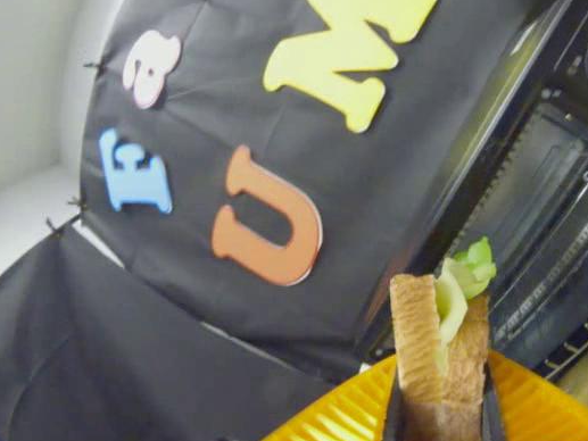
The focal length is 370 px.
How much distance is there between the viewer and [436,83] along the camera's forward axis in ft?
1.91

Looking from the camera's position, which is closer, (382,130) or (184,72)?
(382,130)

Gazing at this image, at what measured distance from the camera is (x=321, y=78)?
0.71 m

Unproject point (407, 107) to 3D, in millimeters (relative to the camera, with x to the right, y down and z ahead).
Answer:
(194, -238, 627)

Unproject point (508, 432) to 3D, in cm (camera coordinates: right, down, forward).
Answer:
(4.8, 6.5, 7.0)

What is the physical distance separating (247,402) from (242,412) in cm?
3.2

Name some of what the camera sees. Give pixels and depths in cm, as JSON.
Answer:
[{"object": "orange plate", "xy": [341, 419], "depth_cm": 9.3}, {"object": "sandwich", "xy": [441, 363], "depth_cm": 10.5}]

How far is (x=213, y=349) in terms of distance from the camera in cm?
95.5

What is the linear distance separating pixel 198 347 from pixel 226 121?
66.3cm

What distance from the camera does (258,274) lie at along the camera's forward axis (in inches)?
37.66

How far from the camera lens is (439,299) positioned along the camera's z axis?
11.7 cm

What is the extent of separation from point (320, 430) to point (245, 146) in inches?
32.59

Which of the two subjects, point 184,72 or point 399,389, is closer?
point 399,389

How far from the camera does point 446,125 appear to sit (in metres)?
0.59

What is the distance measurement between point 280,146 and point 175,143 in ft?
1.22

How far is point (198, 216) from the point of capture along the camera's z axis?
3.357 feet

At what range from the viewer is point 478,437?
8.8 centimetres

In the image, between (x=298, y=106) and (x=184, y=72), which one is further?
(x=184, y=72)
